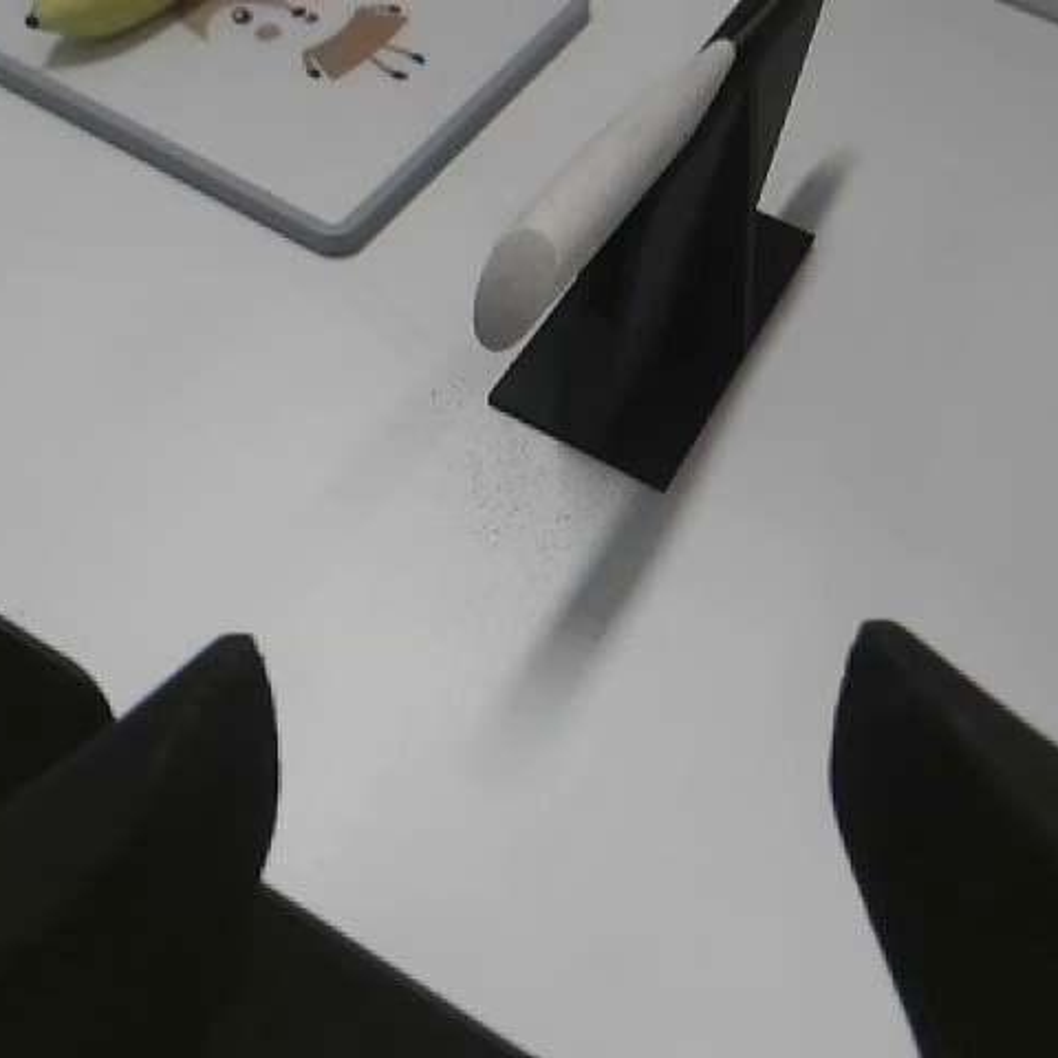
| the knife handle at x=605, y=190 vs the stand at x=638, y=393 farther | stand |
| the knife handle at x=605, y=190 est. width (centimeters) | 2.1 |
